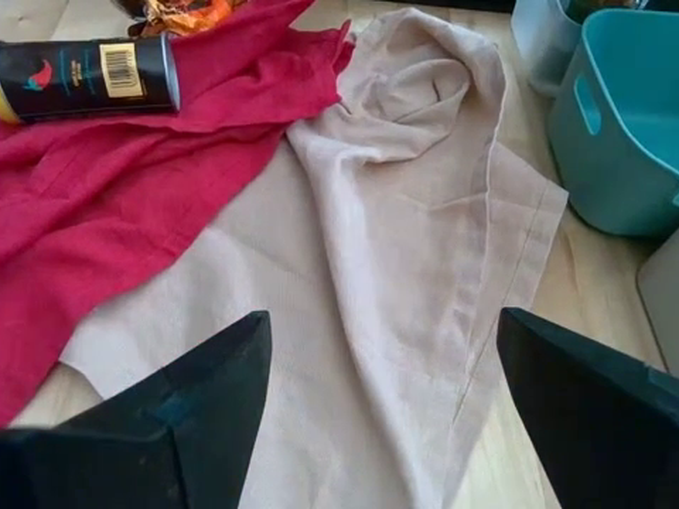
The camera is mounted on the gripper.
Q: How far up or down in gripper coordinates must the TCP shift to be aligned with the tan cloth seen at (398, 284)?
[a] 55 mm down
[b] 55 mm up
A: [a] 55 mm down
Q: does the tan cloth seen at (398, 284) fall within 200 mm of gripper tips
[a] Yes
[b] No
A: [a] Yes
